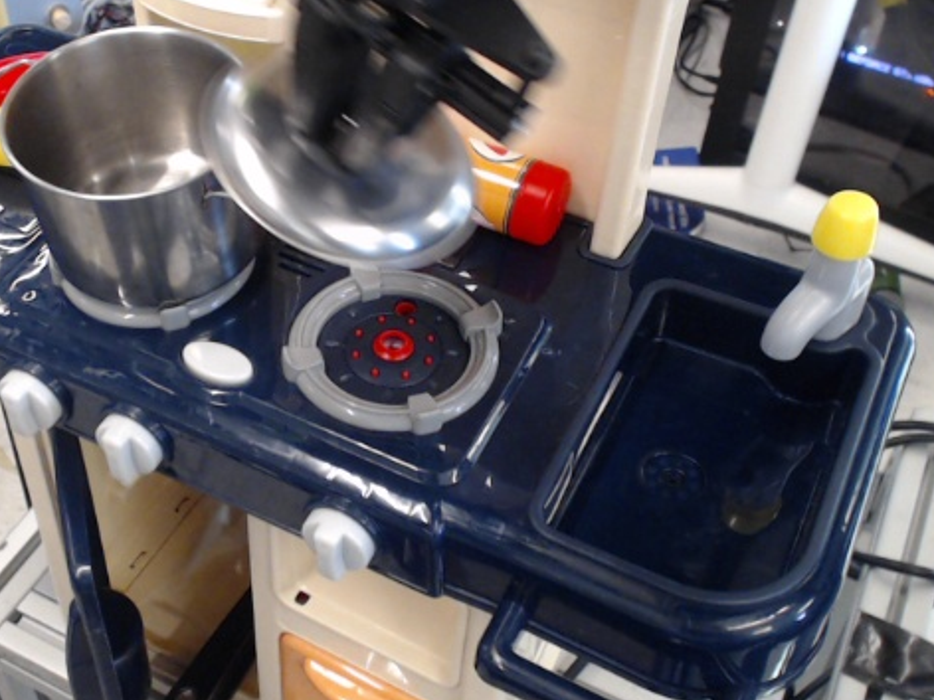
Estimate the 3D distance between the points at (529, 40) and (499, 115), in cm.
2.3
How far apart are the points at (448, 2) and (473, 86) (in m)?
0.024
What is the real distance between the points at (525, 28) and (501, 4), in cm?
1.0
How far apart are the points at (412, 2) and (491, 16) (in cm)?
2.2
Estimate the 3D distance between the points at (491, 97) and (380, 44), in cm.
3.7
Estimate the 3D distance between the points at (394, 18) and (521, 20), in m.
0.038
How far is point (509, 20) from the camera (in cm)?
32.8
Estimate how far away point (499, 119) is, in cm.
33.8
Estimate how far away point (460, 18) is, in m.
0.324
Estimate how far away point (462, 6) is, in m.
0.326
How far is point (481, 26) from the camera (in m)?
0.324
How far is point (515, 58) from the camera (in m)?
0.320
